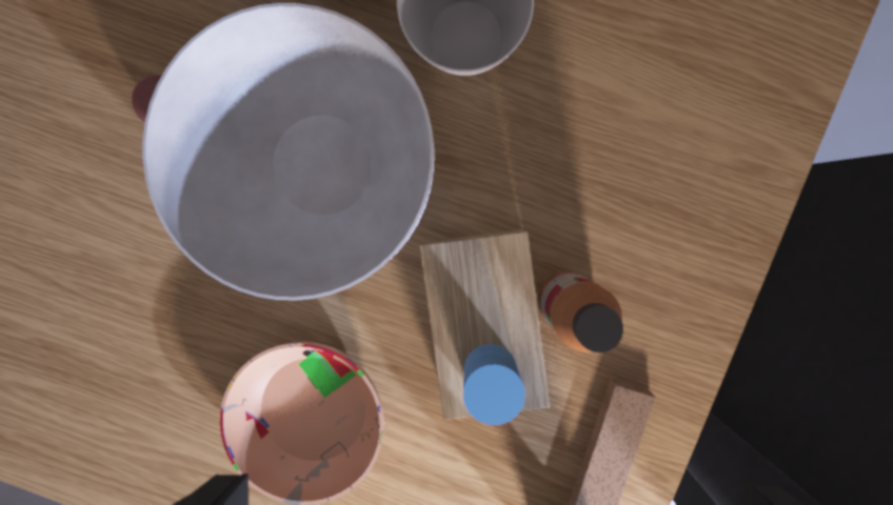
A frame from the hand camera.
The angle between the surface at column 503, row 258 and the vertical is 90°.
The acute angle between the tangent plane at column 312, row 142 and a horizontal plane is 0°.
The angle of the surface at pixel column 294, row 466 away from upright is 44°.
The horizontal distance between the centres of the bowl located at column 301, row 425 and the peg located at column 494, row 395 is 16 centimetres.
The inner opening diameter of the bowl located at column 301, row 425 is 13 centimetres.
